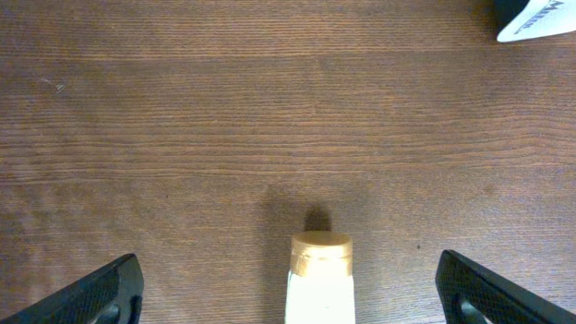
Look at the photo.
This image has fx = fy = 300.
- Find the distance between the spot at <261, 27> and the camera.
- 26.5 centimetres
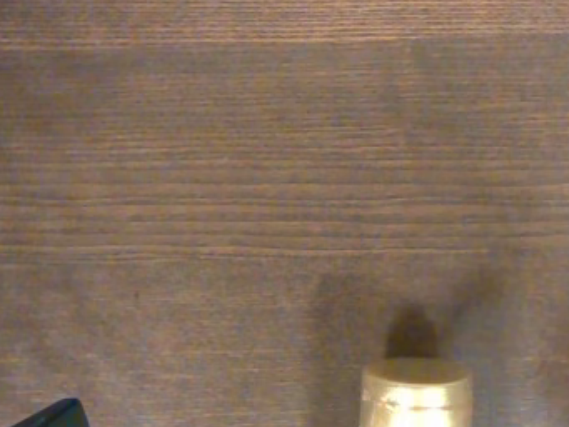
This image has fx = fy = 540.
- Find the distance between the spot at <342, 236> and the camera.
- 26.0 centimetres
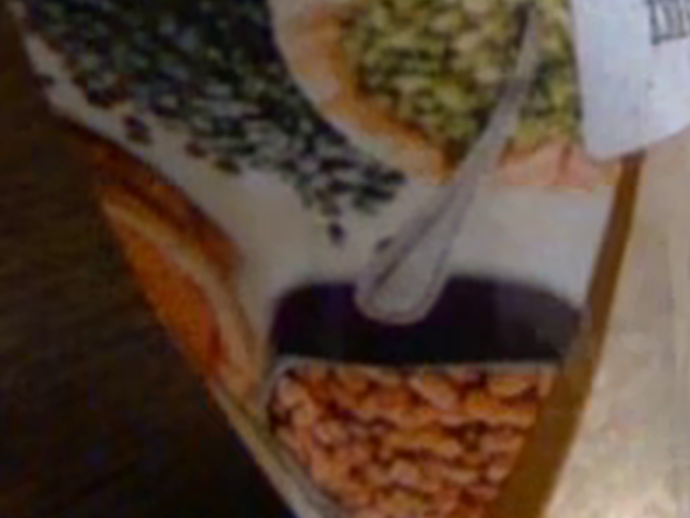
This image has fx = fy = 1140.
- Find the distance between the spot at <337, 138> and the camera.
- 6.3 centimetres
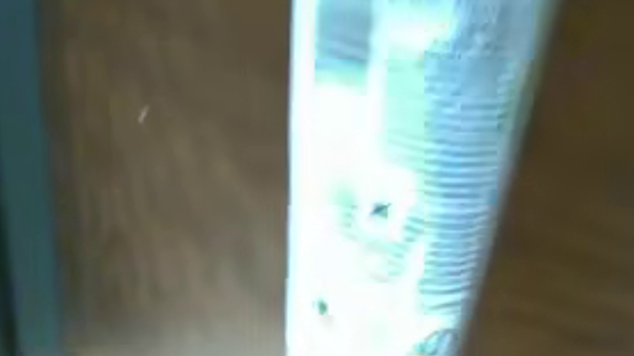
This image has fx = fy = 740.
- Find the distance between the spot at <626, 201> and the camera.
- 13.9 centimetres
